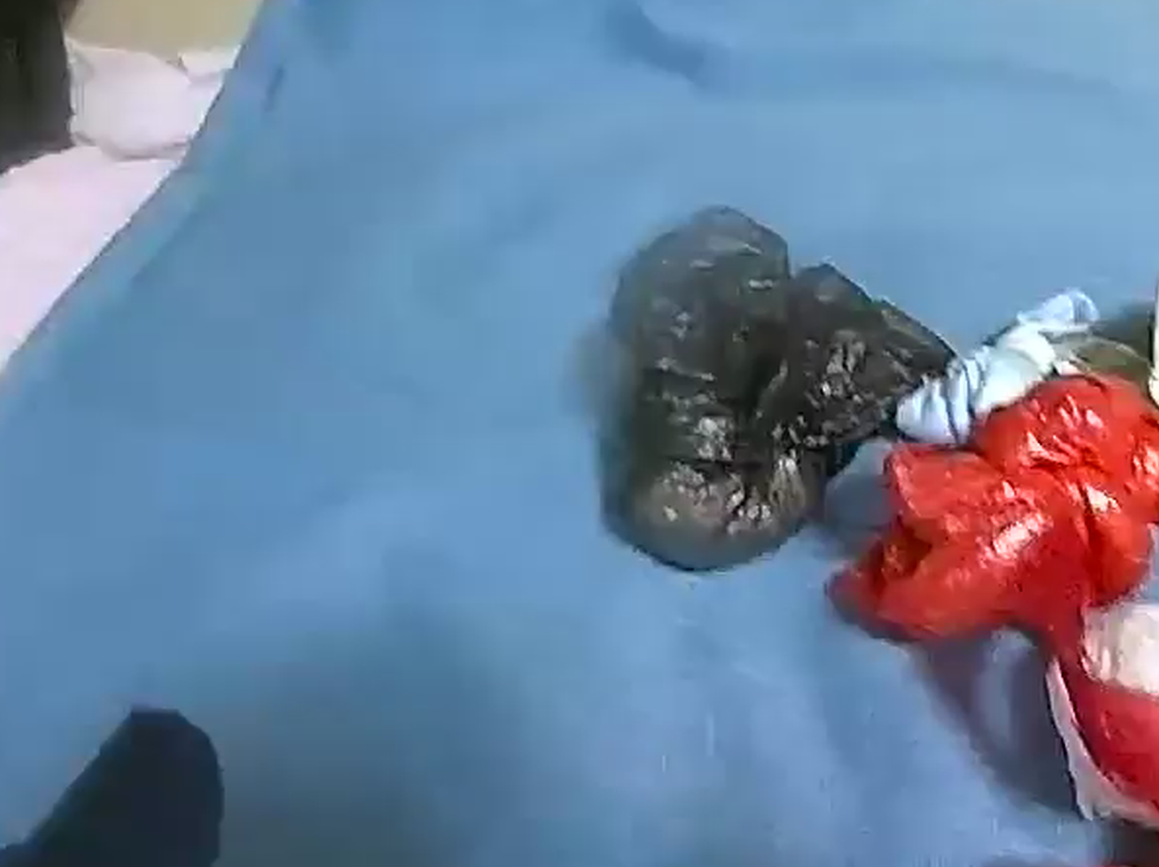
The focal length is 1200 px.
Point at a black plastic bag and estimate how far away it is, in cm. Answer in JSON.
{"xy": [751, 371], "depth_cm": 33.4}
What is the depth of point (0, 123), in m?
0.57
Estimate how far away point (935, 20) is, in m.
0.62
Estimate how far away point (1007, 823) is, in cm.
27.2
